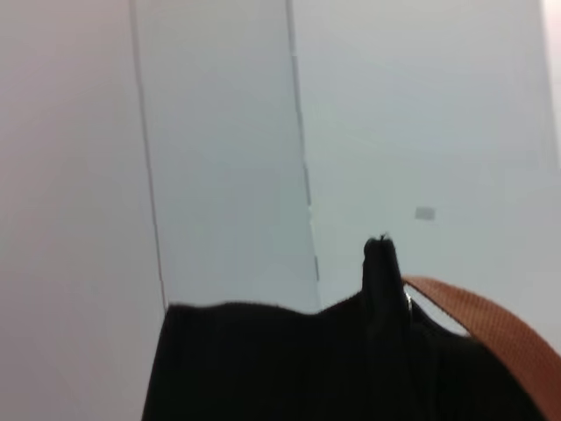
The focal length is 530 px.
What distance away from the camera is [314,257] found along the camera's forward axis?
0.972 m

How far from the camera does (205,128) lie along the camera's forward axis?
0.712 meters

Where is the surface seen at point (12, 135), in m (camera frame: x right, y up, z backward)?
(-0.225, 0.067, -0.463)

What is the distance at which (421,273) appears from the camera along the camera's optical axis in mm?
897

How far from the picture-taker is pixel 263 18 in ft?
2.839

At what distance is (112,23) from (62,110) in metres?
0.125

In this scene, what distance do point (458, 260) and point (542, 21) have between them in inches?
15.05

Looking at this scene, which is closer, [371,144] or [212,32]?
[212,32]

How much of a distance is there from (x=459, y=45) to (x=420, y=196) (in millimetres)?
244

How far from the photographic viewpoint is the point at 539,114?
808mm

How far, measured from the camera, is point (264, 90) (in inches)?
33.82

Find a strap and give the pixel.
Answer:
[472,317]

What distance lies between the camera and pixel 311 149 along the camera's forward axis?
37.81 inches

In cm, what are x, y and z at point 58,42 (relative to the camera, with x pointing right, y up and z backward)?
(-20.5, 16.2, -51.1)

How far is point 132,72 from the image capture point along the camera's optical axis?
59.8 centimetres

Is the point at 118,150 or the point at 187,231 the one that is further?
the point at 187,231

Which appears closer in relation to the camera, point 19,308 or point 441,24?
point 19,308

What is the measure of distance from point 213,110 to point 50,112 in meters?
0.268
